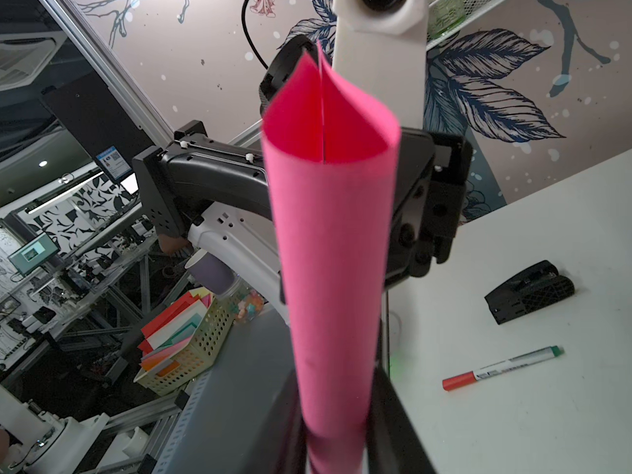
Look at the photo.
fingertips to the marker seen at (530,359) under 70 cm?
Yes.
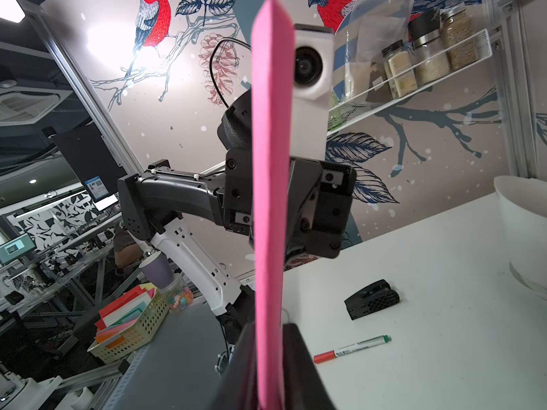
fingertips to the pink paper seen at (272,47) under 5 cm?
No.
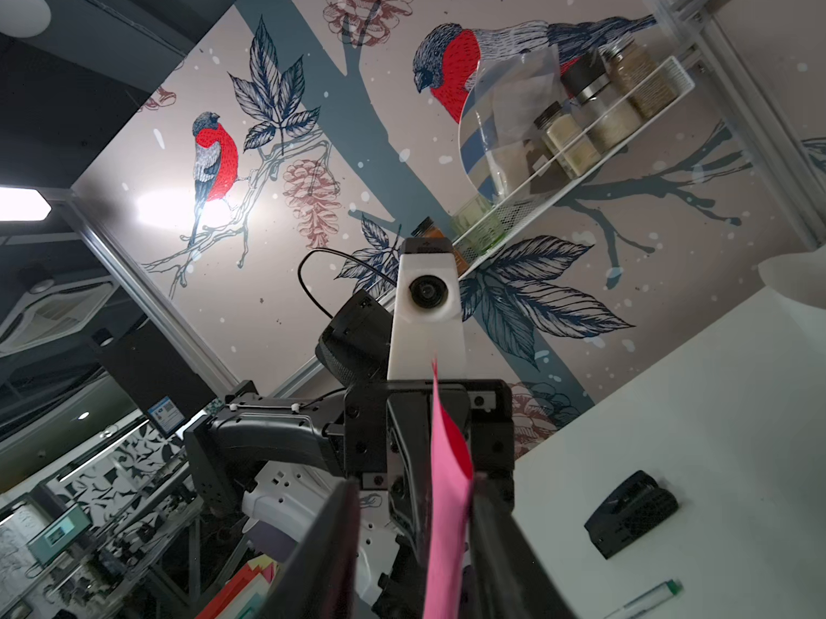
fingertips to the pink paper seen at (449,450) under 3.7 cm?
Yes.
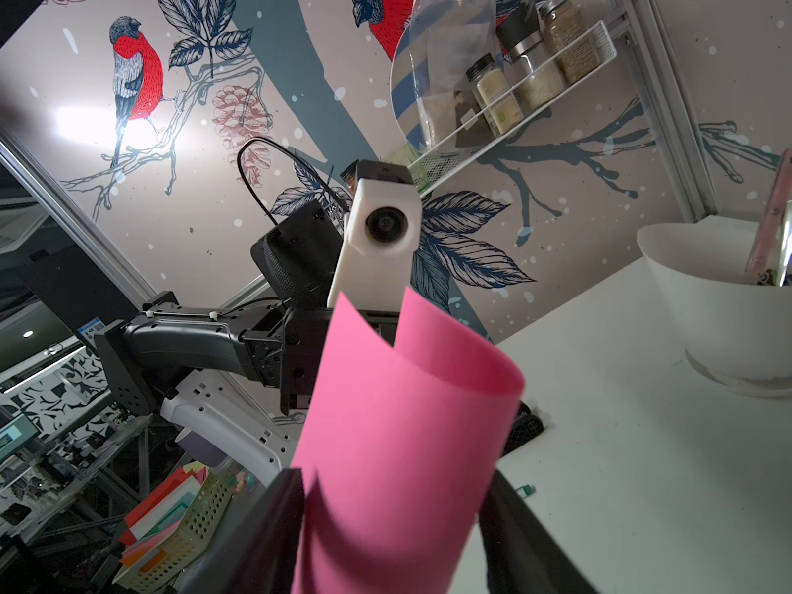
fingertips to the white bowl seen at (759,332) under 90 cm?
Yes.
